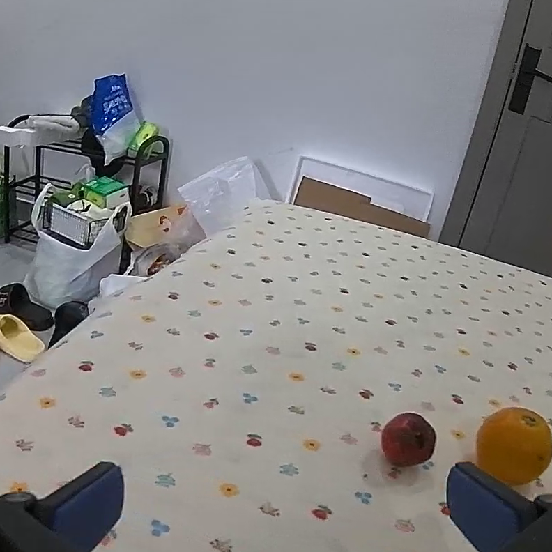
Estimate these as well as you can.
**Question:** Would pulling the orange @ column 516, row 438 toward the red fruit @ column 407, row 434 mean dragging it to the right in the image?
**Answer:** no

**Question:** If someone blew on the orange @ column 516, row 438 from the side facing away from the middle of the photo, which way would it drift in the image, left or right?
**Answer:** left

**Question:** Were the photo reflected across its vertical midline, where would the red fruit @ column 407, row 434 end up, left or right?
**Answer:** left

